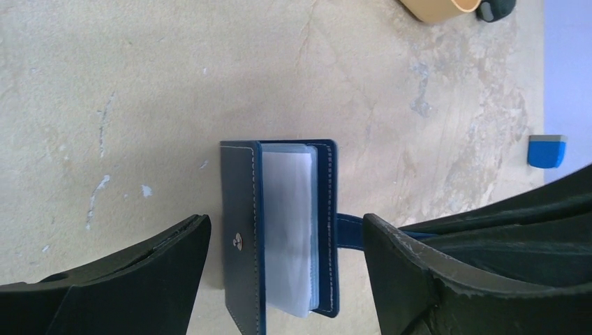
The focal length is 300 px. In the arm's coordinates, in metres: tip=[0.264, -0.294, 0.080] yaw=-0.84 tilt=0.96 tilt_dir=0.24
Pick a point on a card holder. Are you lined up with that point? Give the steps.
Card holder: at (241, 153)
Spot straight below the gripper: (263, 214)
Error right in the picture ≈ -0.014 m
Error up in the picture ≈ 0.034 m
Picture right, in the arm's axes = (cos(yaw), sin(yaw)) = (cos(-0.84), sin(-0.84)) = (0.667, -0.745)
Picture up, in the arm's axes = (-sin(yaw), cos(yaw)) = (0.745, 0.667)
Move = error right × picture right + error up × picture up = -0.014 × (0.667, -0.745) + 0.034 × (0.745, 0.667) = (0.016, 0.033) m
Goal = tip + move = (0.264, -0.294) + (0.016, 0.033) = (0.280, -0.261) m
Length of the move = √(0.016² + 0.033²) = 0.037 m
Lined up (within 0.02 m)? 0.037 ≥ 0.02, so no
